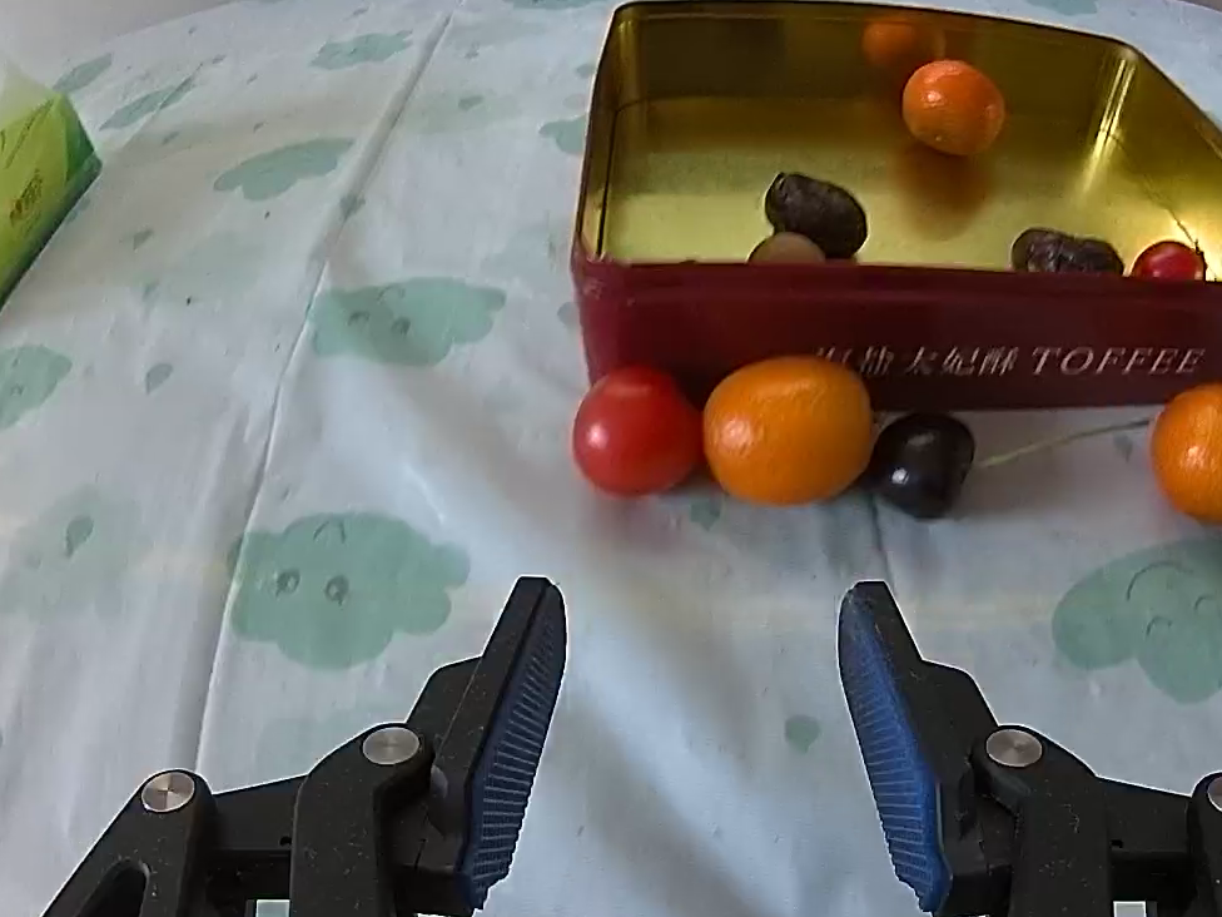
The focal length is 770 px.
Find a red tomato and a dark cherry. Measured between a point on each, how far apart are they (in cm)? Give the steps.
Red tomato: at (632, 430), depth ~ 17.9 cm
Dark cherry: at (924, 464), depth ~ 17.5 cm
Gap across the image ~ 6.9 cm
Depth gap = 17.9 - 17.5 = 0.4 cm
Total distance = sqrt(gap across the image**2 + depth gap**2) = sqrt(6.9**2 + 0.4**2) = 6.9 cm
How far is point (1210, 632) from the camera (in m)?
0.16
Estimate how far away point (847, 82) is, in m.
0.32
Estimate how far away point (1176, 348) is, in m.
0.20
